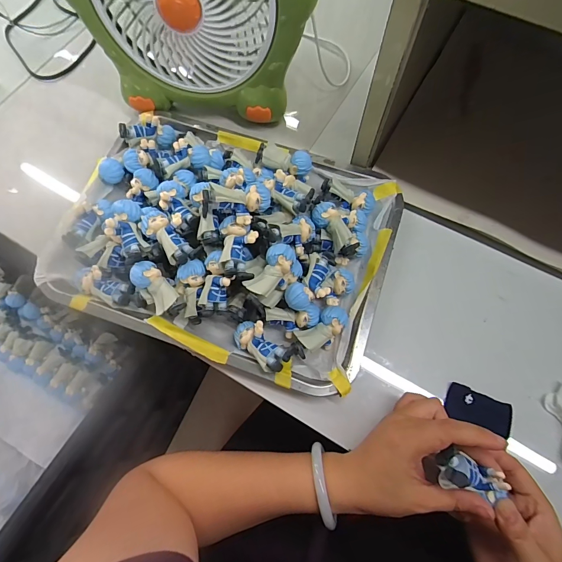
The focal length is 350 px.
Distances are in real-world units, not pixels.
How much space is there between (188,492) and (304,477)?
0.105 m

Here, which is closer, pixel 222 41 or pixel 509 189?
pixel 222 41

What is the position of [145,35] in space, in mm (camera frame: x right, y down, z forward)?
(-145, -262, 372)

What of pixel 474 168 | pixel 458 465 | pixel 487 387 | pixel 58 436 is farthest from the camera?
pixel 474 168

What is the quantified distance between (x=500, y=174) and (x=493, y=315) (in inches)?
15.56

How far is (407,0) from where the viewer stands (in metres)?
0.245

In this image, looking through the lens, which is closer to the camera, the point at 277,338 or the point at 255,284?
the point at 255,284

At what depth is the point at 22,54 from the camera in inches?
19.41

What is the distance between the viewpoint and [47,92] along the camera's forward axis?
0.472 metres

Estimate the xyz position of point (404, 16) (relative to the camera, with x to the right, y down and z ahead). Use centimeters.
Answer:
(9.0, -19.4, 25.4)

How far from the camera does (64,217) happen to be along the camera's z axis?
376mm

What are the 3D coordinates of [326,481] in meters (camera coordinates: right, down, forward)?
(0.038, 0.167, 0.289)

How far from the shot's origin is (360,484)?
27.0 cm

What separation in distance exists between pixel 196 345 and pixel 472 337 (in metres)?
0.362

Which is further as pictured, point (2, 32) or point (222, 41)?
point (2, 32)

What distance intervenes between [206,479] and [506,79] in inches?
30.28

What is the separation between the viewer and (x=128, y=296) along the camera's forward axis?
0.364m

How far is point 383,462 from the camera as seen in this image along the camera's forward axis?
262 mm

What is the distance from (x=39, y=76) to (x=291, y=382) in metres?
0.534

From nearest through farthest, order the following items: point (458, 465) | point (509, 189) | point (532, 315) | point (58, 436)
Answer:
point (458, 465) → point (532, 315) → point (58, 436) → point (509, 189)

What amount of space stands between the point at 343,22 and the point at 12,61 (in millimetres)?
473

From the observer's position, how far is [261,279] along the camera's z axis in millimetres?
312

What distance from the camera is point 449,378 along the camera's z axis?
0.513 meters
